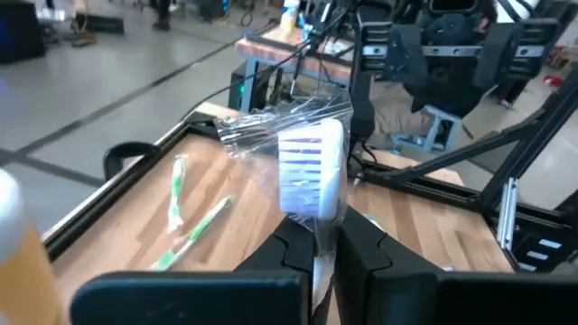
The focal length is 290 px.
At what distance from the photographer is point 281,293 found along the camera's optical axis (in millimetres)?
35

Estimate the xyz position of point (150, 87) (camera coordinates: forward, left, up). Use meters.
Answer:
(2.928, 1.414, 0.786)

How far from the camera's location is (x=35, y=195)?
4.972 feet

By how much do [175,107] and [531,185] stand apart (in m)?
3.367

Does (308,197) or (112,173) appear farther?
(112,173)

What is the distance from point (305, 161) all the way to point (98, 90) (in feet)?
10.374

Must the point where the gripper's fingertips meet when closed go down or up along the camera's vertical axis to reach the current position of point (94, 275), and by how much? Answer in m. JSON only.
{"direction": "down", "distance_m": 0.124}

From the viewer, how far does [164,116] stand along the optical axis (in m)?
2.514

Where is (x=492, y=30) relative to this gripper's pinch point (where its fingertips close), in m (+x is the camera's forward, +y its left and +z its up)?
(0.169, -0.185, 0.149)

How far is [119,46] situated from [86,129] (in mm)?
2173

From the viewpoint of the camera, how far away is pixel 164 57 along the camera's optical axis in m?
3.744

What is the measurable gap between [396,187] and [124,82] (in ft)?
9.946

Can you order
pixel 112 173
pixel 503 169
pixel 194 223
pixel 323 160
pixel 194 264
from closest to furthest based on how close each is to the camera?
pixel 323 160
pixel 194 264
pixel 194 223
pixel 112 173
pixel 503 169

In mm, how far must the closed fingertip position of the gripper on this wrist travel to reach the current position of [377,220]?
514

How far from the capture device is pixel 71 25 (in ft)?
11.550

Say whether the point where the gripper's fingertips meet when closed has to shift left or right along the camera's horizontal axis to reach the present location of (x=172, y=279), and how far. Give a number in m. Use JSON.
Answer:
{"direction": "left", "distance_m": 0.024}

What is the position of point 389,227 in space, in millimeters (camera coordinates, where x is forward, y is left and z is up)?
(579, -196, -125)

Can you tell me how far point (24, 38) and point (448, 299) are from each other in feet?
12.851

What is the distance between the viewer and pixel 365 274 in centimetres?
5.9

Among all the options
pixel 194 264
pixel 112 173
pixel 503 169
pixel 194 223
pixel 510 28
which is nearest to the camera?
pixel 510 28

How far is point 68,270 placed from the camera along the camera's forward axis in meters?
0.370

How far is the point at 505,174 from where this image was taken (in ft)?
2.072

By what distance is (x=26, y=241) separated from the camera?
0.670 feet

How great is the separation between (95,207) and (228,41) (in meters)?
4.981

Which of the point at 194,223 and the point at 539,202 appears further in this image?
the point at 539,202

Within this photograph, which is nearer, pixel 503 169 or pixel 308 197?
pixel 308 197

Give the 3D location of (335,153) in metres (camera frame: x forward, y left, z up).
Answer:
(0.081, -0.012, 0.003)
